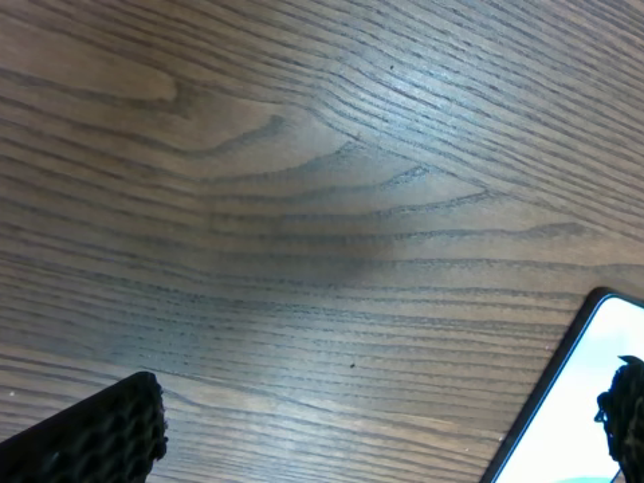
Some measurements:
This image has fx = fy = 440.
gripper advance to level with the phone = 95 mm.
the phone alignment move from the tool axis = Right 100 mm / down 138 mm.
